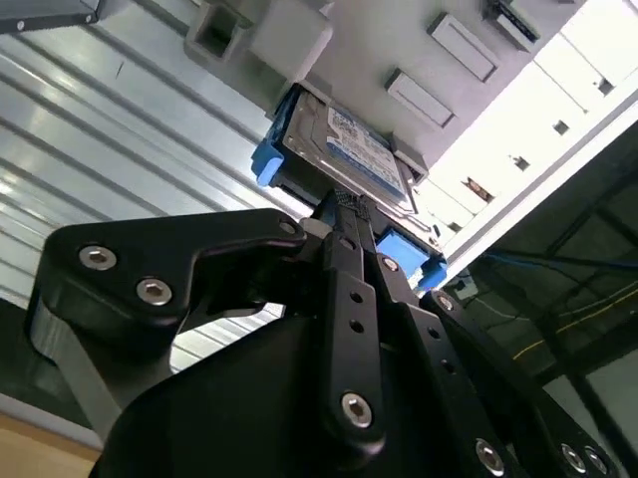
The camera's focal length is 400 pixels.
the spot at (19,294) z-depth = 44.8 cm
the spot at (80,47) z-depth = 30.8 cm
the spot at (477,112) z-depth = 31.2 cm
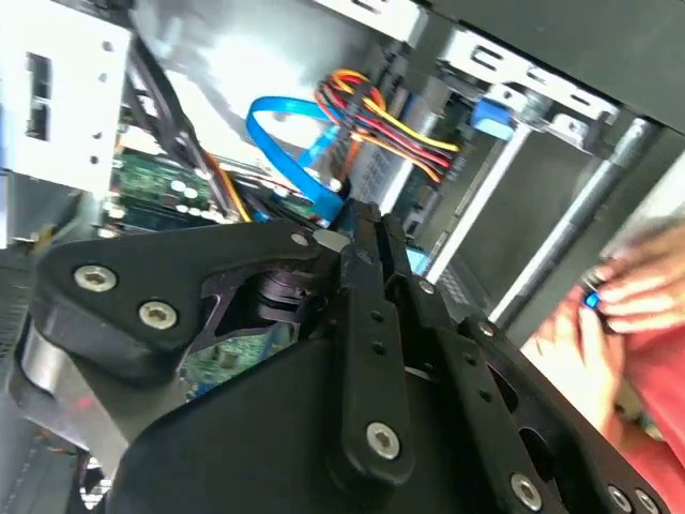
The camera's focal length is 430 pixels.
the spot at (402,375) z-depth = 7.7 cm
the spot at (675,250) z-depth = 40.3 cm
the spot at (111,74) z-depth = 14.0 cm
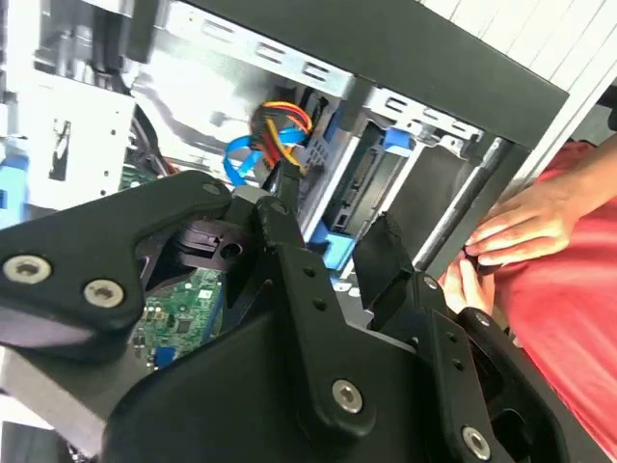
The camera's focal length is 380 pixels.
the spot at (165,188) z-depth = 9.7 cm
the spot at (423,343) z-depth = 9.0 cm
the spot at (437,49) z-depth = 17.8 cm
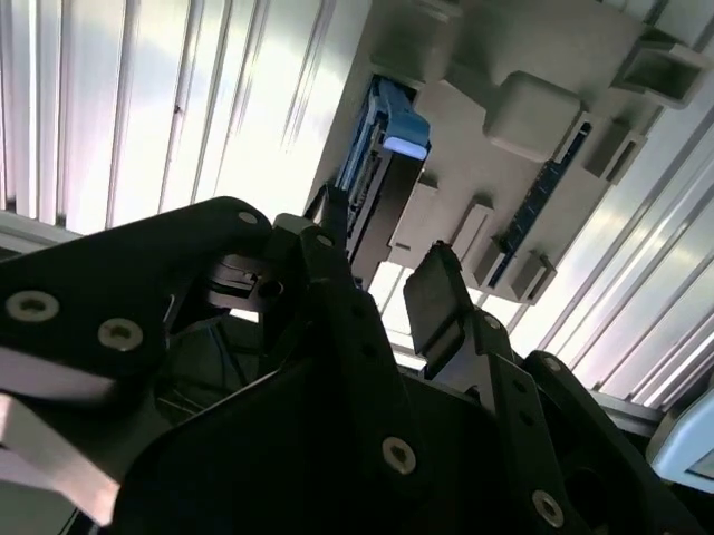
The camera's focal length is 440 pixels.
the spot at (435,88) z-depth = 30.1 cm
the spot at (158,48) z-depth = 30.1 cm
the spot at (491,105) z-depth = 18.8 cm
